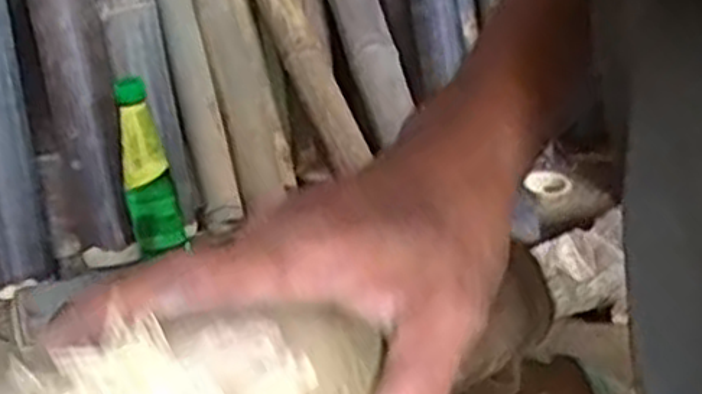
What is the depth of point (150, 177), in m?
1.040
